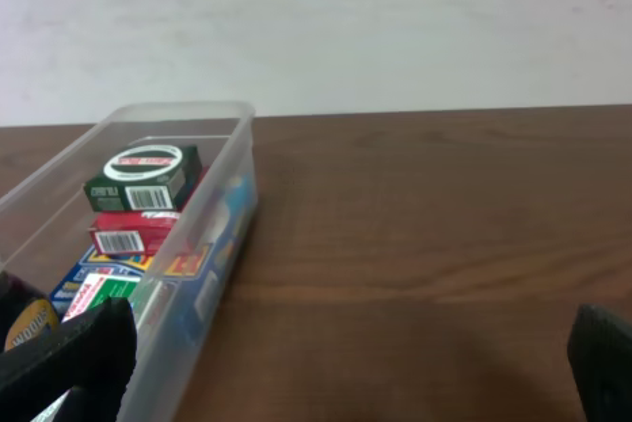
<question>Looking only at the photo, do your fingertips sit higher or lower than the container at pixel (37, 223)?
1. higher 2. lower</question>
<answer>2</answer>
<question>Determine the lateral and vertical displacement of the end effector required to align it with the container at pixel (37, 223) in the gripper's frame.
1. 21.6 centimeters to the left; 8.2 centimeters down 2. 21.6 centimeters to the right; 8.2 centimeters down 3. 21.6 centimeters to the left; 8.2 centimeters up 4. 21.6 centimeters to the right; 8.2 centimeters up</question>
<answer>1</answer>
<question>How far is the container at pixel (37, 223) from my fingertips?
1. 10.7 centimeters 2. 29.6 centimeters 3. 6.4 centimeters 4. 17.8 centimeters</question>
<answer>2</answer>
